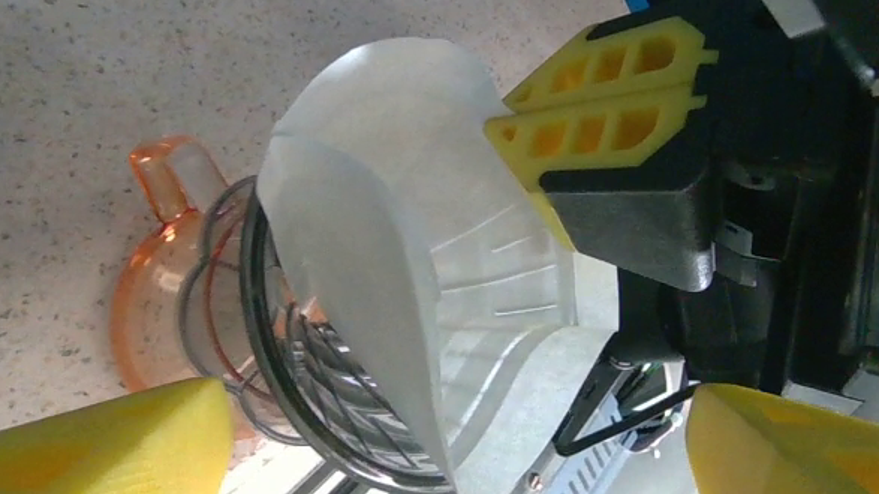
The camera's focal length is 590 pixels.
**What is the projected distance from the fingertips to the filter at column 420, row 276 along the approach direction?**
2.6 centimeters

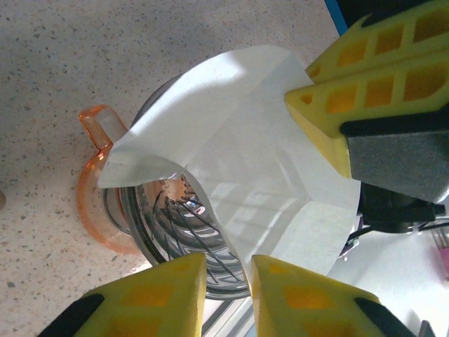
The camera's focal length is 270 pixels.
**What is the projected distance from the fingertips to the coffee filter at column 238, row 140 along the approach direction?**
6.1 centimeters

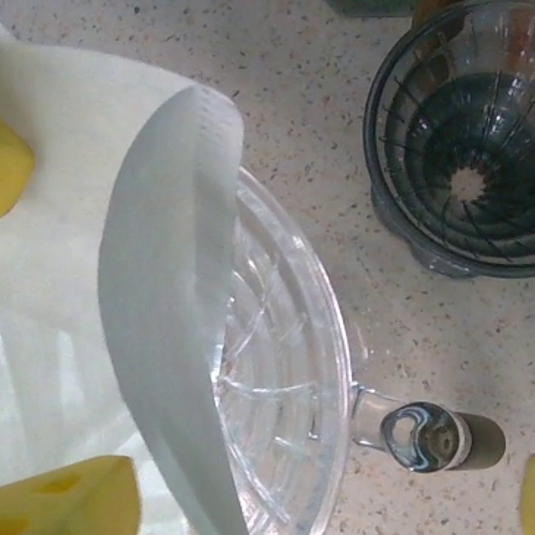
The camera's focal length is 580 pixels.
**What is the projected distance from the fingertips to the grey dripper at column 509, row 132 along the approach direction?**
19.1 centimeters

